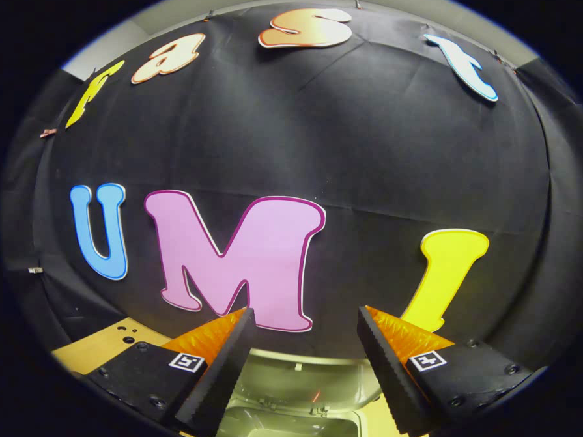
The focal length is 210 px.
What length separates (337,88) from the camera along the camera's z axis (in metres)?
0.27

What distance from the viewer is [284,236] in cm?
31.7

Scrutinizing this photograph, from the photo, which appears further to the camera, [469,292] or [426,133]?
[469,292]

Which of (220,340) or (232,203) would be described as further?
(232,203)

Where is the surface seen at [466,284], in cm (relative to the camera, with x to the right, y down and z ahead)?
(33.3, 14.5, 27.7)

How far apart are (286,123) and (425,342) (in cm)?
33.2

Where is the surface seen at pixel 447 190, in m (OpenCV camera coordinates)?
(0.244, -0.052, 0.261)

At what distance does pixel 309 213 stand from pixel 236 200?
0.12 metres

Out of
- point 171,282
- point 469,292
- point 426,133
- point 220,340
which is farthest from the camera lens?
point 171,282

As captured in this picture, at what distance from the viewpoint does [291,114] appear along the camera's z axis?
0.29 metres

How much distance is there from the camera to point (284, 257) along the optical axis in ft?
1.06

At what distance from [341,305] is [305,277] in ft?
0.29

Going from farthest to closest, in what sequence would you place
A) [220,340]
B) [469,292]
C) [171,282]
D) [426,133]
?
[171,282] → [469,292] → [426,133] → [220,340]

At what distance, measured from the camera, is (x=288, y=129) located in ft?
0.96

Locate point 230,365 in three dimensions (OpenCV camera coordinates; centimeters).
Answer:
(-3.2, 8.1, 7.4)

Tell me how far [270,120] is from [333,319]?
40.3cm

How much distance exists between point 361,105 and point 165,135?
0.36 meters

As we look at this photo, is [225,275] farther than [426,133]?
Yes

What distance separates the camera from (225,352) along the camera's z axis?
79 millimetres

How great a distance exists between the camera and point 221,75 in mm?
289

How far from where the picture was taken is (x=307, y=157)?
294 millimetres

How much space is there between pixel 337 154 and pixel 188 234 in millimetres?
293

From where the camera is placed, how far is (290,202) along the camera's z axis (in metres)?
0.30
